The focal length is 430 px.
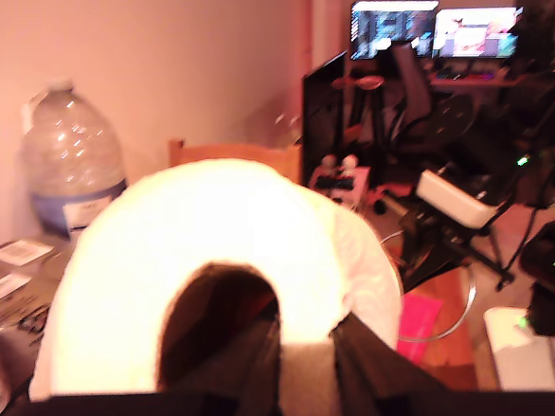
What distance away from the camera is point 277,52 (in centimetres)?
191.7

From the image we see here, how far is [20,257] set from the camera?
0.642m

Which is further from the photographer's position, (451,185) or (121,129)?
(121,129)

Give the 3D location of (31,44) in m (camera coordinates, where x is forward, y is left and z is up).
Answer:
(0.732, 0.408, 0.272)

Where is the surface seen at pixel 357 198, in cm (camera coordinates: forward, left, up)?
(225.6, -42.4, 5.0)

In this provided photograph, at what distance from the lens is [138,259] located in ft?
0.320

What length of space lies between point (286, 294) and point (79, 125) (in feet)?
2.357

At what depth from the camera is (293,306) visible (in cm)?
9.8

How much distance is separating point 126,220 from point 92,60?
0.885 meters

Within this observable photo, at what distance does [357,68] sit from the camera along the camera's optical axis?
3.415 meters

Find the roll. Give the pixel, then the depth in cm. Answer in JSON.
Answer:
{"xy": [218, 238], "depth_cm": 10.0}

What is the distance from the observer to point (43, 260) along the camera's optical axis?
2.068 feet

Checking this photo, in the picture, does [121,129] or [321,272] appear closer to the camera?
[321,272]

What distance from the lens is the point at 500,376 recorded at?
537mm

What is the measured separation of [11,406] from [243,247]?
0.473m

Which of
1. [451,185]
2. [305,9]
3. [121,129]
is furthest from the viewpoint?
[305,9]

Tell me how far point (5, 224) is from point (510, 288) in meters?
0.846

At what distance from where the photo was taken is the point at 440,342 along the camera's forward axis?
1.977 ft
